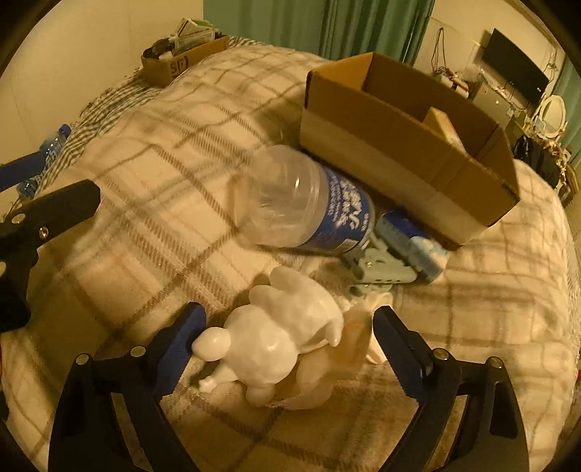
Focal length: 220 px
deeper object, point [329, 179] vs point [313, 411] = point [329, 179]
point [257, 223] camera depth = 5.5in
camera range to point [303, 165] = 5.0in
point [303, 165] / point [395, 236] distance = 4.0in
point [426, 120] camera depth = 8.7in
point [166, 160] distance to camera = 5.2in
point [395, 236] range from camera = 6.8in
